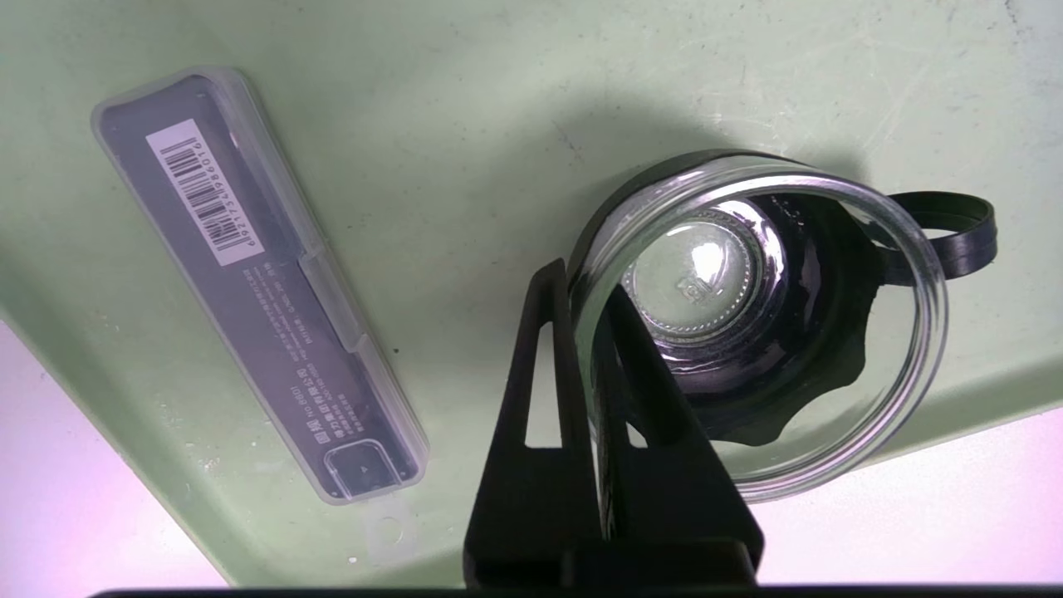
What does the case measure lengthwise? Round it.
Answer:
Approximately 5 inches.
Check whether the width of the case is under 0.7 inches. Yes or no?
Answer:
No.
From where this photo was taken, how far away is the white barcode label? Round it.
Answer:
Approximately 5 inches.
